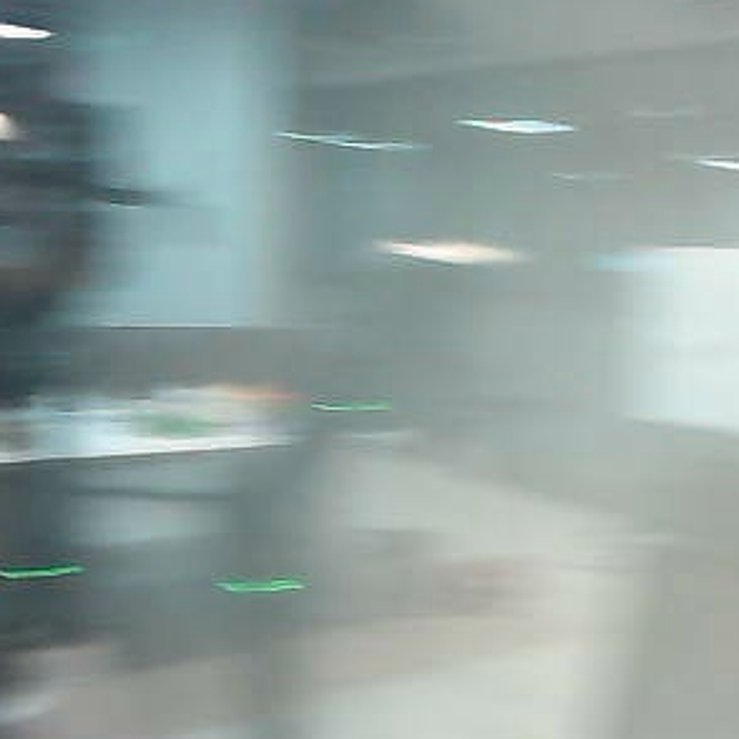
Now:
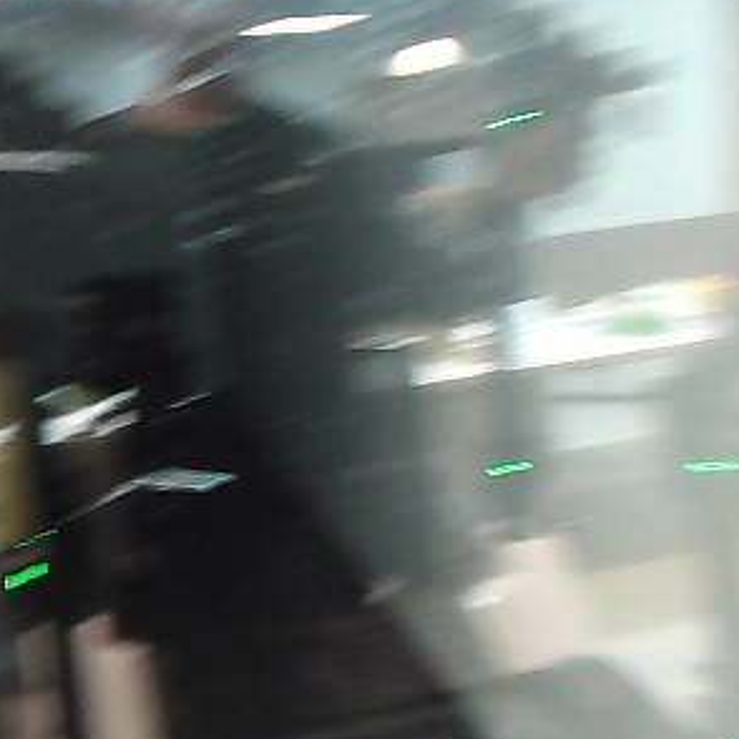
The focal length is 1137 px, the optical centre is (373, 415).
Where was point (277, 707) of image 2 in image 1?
out of view
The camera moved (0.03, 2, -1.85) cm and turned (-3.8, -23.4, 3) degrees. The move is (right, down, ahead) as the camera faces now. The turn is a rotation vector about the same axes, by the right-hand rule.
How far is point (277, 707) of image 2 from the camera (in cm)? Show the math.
Match in image 1: out of view, so can't triangulate
Estimated depth ≈ 137.0 cm
